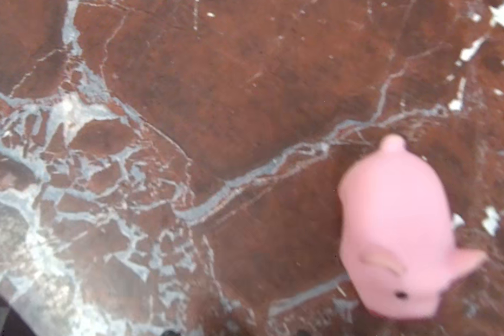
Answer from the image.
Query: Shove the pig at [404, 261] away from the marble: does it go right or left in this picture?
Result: right
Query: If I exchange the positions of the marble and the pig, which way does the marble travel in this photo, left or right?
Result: right
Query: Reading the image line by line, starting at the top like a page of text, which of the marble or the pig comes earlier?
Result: the marble
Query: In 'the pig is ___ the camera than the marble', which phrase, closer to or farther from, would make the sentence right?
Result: closer to
